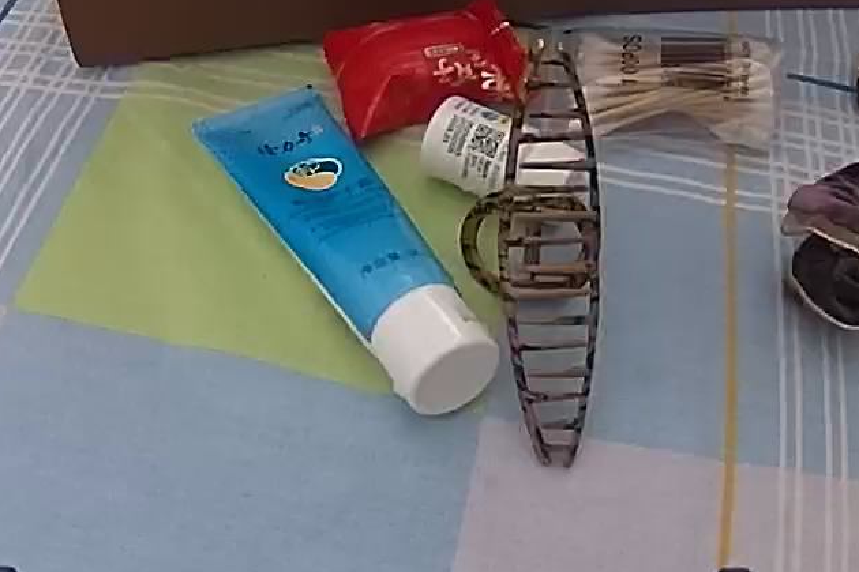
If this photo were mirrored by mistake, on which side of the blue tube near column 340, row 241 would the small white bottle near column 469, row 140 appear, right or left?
left
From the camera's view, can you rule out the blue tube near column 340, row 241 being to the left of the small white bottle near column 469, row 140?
no
